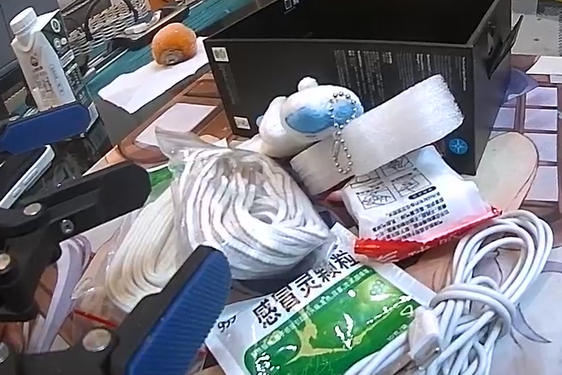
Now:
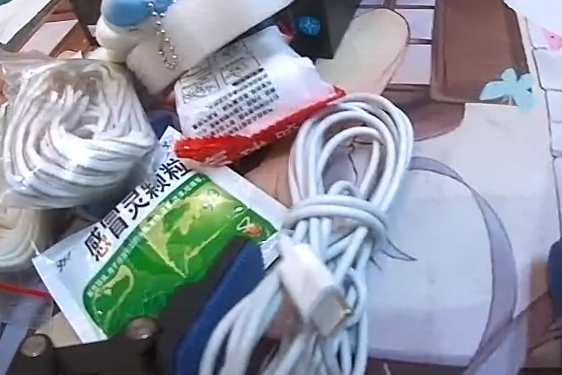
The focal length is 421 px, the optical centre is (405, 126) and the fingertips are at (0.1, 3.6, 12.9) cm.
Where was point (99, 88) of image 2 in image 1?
[262, 179]
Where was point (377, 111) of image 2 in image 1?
[526, 224]
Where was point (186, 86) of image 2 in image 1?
[360, 192]
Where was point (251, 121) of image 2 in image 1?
[423, 230]
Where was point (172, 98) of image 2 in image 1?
[337, 198]
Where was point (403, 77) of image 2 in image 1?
[536, 195]
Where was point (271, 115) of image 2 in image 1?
[441, 227]
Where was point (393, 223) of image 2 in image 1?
[530, 312]
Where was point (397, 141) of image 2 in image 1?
[537, 247]
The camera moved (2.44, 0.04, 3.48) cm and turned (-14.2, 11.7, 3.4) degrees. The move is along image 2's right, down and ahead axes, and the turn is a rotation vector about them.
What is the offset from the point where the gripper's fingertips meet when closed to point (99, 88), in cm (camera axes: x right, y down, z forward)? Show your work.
Same point in image 1: (262, 179)
Lens distortion: too large to triangulate
Depth by eye: about 15.0 cm
Right of the camera: about -13.6 cm
Down from the camera: about -1.7 cm
From the fingertips = (right, down, depth) - fingertips = (-13.6, -1.7, 15.0) - (0.1, 3.6, 12.9) = (-13.7, -5.3, 2.1) cm
Is that point where the fingertips would close? no
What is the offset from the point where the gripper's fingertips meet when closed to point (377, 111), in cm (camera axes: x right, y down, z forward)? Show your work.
Same point in image 1: (526, 224)
Lens distortion: too large to triangulate
Depth by eye: about 14.5 cm
Right of the camera = (x - centre x) * depth / focal length = (377 - 405) * 14.5 / 421 = -1.0 cm
Down from the camera = (y - centre y) * depth / focal length = (111 - 126) * 14.5 / 421 = -0.5 cm
From the fingertips = (right, down, depth) - fingertips = (-1.0, -0.5, 14.5) - (0.1, 3.6, 12.9) = (-1.1, -4.1, 1.6) cm
Is that point where the fingertips would close? no
